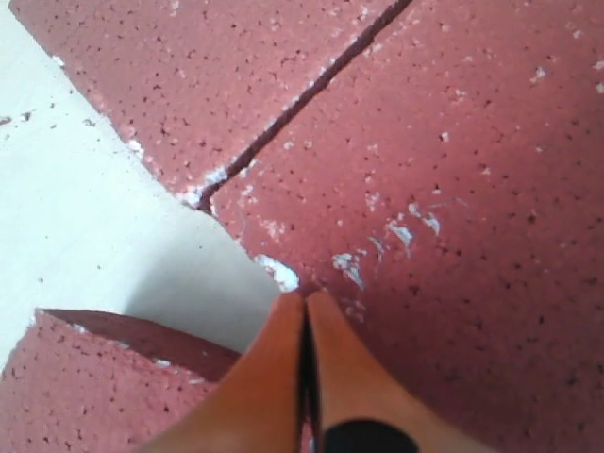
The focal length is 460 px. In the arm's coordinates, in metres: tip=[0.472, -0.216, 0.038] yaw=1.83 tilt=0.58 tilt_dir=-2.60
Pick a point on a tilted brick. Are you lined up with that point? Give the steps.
Tilted brick: at (75, 396)
Spot straight below the gripper: (311, 327)
Offset right in the picture ~ -0.072 m
Offset up in the picture ~ -0.020 m
Picture right, in the arm's axes = (cos(yaw), sin(yaw)) = (cos(1.83), sin(1.83)) = (-0.256, 0.967)
Picture up, in the arm's axes = (-sin(yaw), cos(yaw)) = (-0.967, -0.256)
Move = offset right * picture right + offset up * picture up = -0.072 * (-0.256, 0.967) + (-0.020) * (-0.967, -0.256) = (0.038, -0.065) m
New position = tip + move = (0.472, -0.216) + (0.038, -0.065) = (0.510, -0.281) m
Distance to move = sqrt(0.038**2 + (-0.065)**2) = 0.075 m
Lined up (within 0.02 m)? 0.075 >= 0.02, so no
